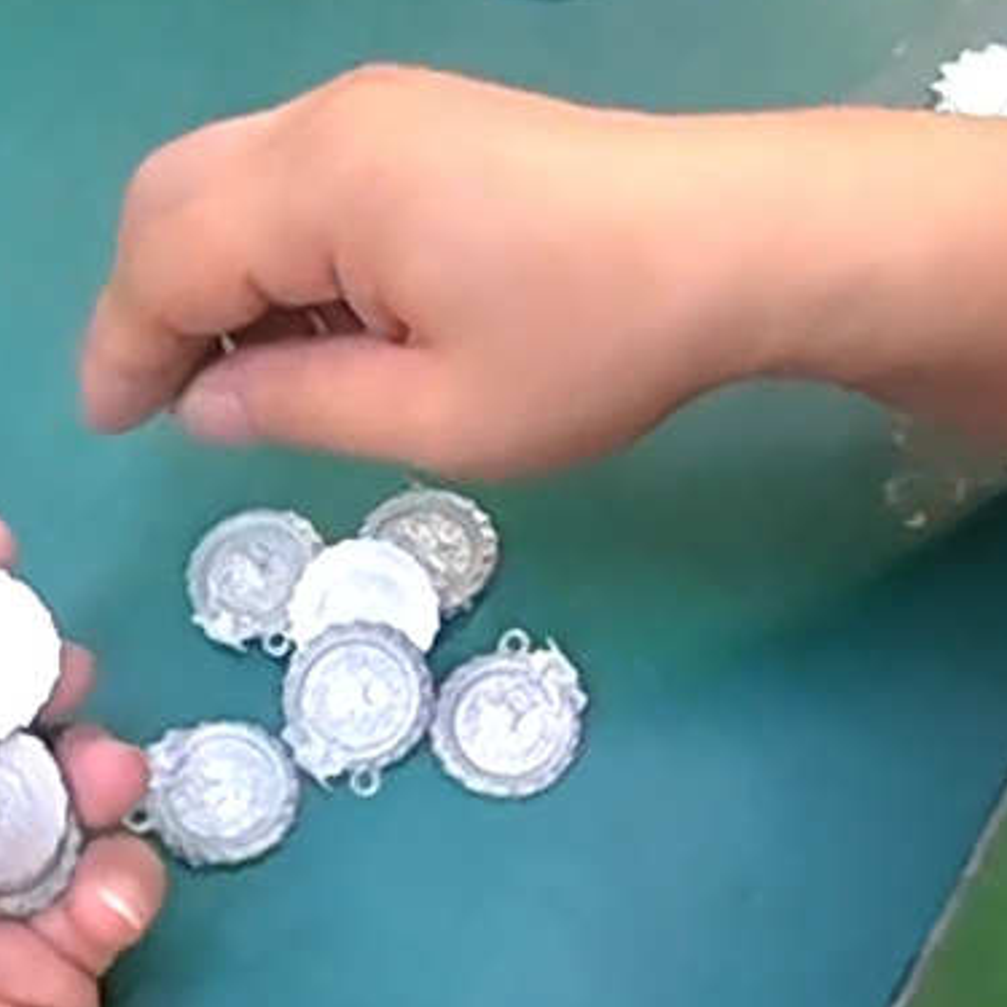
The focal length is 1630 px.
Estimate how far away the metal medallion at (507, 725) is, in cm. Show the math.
Edge pixels: (509, 630), (509, 800)
Physical size ≈ 3.2 cm
Size in the image = 800 - 630 = 170 px
Distance = focal length × physical size / size in the image = 1630 × 3.2 / 170 = 30.7 cm
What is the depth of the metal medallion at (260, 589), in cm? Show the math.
Edge pixels: (273, 508), (220, 646)
Physical size ≈ 3.0 cm
Size in the image = √((273 - 220)² + (646 - 508)²) = 148 px
Distance = focal length × physical size / size in the image = 1630 × 3.0 / 148 = 33.0 cm
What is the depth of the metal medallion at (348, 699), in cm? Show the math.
Edge pixels: (356, 623), (356, 795)
Physical size ≈ 3.3 cm
Size in the image = 795 - 623 = 172 px
Distance = focal length × physical size / size in the image = 1630 × 3.3 / 172 = 31.3 cm
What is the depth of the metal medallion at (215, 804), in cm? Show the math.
Edge pixels: (134, 812), (298, 812)
Physical size ≈ 3.1 cm
Size in the image = 298 - 134 = 164 px
Distance = focal length × physical size / size in the image = 1630 × 3.1 / 164 = 30.8 cm
